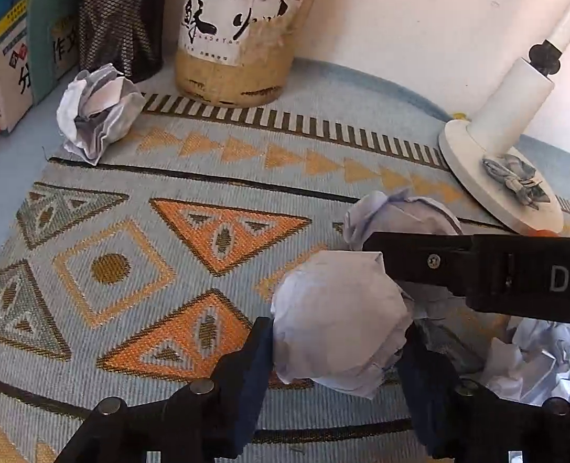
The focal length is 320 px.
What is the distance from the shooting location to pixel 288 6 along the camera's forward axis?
0.177 meters

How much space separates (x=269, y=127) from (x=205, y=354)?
0.534 ft

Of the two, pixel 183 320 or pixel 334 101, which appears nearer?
pixel 183 320

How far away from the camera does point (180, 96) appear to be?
0.227m

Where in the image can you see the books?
(17, 32)

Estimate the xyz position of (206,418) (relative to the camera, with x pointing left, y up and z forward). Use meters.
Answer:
(0.021, -0.046, 0.069)

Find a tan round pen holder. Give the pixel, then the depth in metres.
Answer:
(247, 24), 0.179 metres

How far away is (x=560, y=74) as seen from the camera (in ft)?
0.831

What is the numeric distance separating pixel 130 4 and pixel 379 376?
0.281 meters

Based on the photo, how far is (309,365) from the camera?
3.88 inches

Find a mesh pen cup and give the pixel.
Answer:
(121, 24)

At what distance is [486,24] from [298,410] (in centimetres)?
36.7

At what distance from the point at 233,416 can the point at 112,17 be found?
265 millimetres

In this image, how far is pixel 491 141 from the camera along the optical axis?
26.0 cm

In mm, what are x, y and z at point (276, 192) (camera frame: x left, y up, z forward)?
(5, 23, 185)

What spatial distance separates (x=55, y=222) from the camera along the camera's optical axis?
13.8 cm

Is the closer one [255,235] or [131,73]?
[255,235]

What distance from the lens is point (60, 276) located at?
122 millimetres

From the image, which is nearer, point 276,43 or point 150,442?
point 150,442

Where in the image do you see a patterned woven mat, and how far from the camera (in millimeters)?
[137,270], 135 millimeters

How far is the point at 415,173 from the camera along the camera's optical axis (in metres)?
0.233
